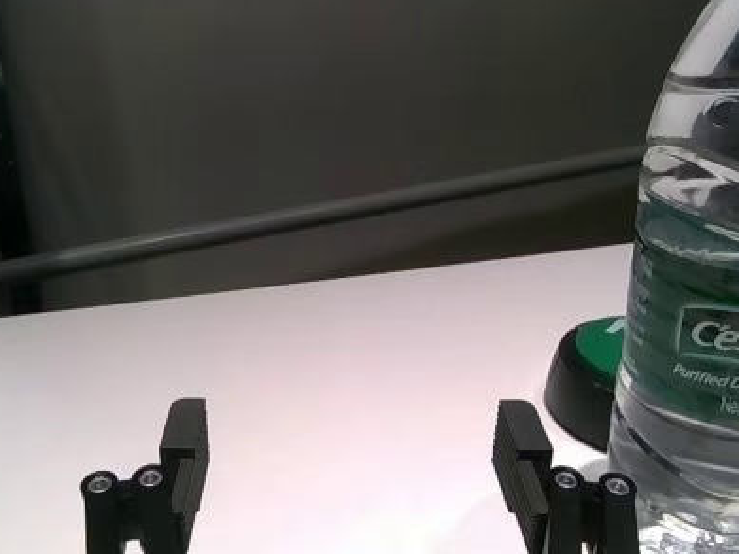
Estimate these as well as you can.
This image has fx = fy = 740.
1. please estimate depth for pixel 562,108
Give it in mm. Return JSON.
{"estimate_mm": 1088}
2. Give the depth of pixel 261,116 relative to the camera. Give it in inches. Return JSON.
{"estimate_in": 36.2}
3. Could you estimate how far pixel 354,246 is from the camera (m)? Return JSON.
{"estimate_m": 1.062}
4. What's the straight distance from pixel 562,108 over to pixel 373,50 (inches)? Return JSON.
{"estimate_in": 12.5}
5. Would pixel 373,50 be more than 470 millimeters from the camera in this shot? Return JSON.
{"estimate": true}
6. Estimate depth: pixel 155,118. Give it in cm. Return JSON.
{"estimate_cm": 87.1}
